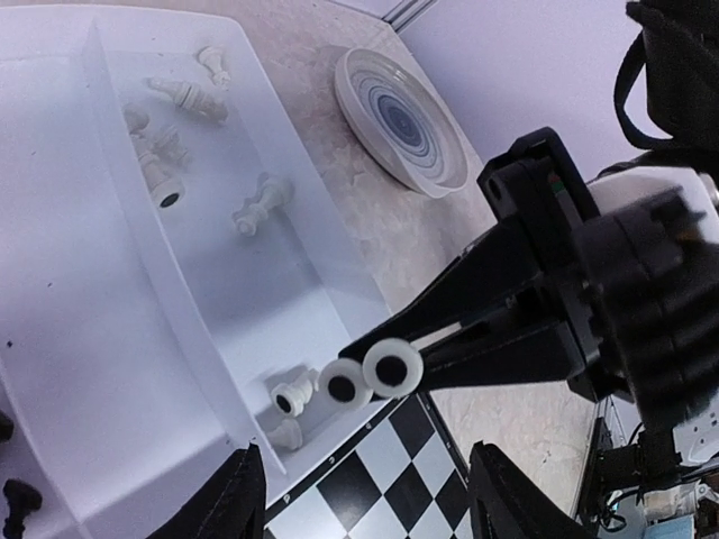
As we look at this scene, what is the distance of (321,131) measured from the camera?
30.9 cm

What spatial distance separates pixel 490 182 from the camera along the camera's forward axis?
129 millimetres

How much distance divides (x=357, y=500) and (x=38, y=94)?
0.27 metres

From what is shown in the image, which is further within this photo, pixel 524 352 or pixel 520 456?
pixel 520 456

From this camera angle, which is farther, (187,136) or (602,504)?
(602,504)

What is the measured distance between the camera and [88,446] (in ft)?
0.39

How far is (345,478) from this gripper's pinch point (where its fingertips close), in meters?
0.10

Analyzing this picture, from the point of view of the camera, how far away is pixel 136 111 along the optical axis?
0.605ft

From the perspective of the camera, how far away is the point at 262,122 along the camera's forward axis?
9.32 inches

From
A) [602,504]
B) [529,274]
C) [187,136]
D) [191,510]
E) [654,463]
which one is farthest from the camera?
[602,504]

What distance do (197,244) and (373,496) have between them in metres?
0.16

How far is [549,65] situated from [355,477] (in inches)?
24.30

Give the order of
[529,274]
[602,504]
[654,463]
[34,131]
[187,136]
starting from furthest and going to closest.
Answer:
1. [602,504]
2. [654,463]
3. [187,136]
4. [34,131]
5. [529,274]

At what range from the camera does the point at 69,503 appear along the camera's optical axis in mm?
103

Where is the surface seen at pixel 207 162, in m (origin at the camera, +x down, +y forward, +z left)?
(-0.063, 0.214, 0.089)

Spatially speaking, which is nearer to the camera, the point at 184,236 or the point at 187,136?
the point at 184,236

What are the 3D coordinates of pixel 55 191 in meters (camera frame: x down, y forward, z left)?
(-0.037, 0.145, 0.142)

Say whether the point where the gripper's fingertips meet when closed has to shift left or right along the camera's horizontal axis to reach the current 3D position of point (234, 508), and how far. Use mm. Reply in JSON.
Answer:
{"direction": "left", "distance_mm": 28}

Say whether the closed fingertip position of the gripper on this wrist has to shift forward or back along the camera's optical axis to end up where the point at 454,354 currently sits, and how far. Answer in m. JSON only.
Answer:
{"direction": "forward", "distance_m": 0.036}

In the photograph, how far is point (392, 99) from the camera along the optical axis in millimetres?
407

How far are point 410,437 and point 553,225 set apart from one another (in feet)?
0.53

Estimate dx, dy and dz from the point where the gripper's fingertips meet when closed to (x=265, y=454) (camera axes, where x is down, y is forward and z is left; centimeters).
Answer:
(2.5, 5.4, 4.0)

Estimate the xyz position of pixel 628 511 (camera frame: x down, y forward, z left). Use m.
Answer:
(0.434, 0.506, -0.482)

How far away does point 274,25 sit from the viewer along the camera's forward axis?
12.96 inches

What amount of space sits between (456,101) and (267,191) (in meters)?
0.51

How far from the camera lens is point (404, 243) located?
0.33m

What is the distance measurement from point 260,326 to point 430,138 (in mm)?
321
